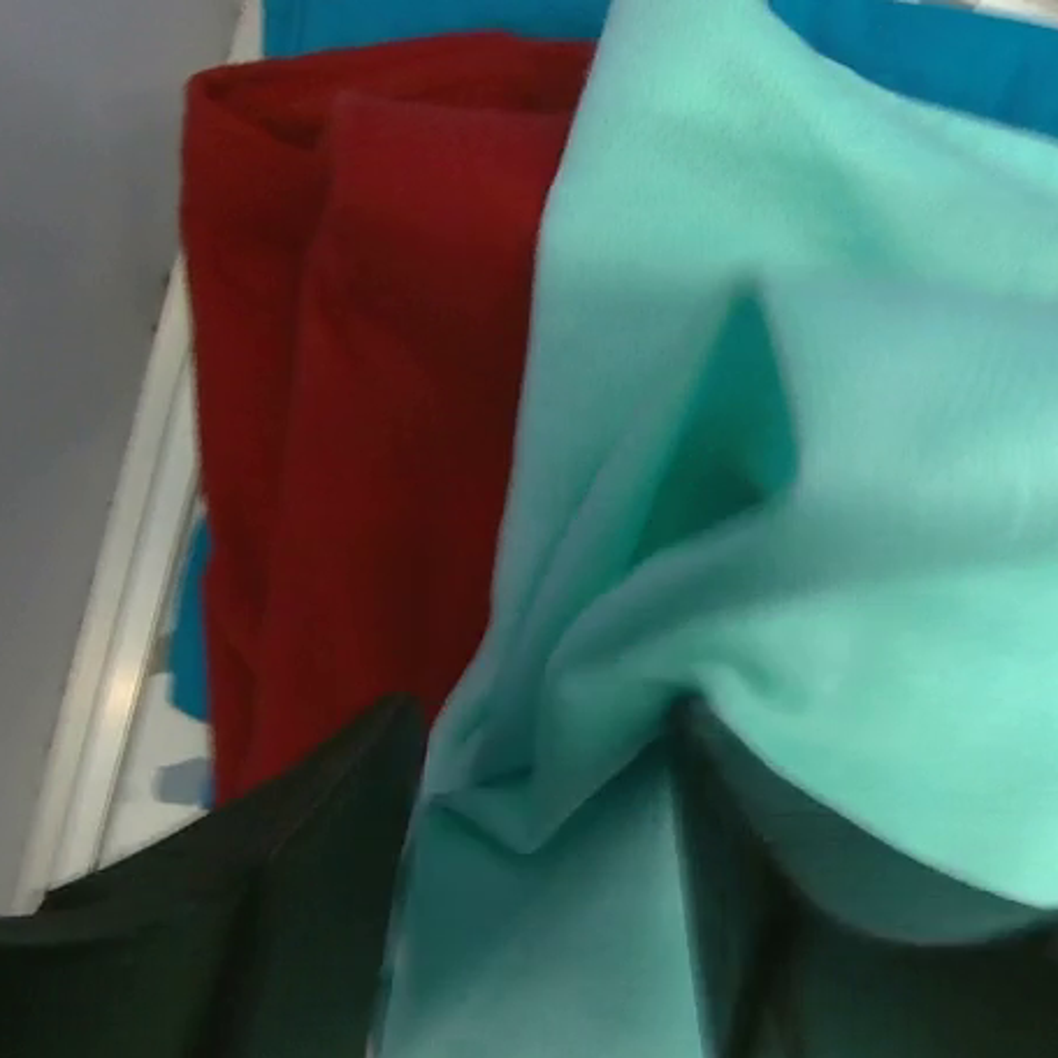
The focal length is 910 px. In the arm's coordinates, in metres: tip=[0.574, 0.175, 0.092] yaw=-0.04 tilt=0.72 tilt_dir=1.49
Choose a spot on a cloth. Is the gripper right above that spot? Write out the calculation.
Cloth: pixel (363, 196)
Where the gripper would land: (542, 713)
Gap right in the image ~ -0.028 m
Gap up in the image ~ 0.082 m
Image right, in the arm's axes = (cos(yaw), sin(yaw)) = (cos(-0.04), sin(-0.04)) = (0.999, -0.040)
Image up, in the arm's axes = (-sin(yaw), cos(yaw)) = (0.040, 0.999)
Move = gap right * image right + gap up * image up = -0.028 * (0.999, -0.040) + 0.082 * (0.040, 0.999) = (-0.025, 0.083) m
Goal = tip + move = (0.574, 0.175) + (-0.025, 0.083) = (0.549, 0.258) m
Distance to move = sqrt((-0.025)**2 + 0.083**2) = 0.087 m
Lined up (within 0.02 m)? 0.087 >= 0.02, so no
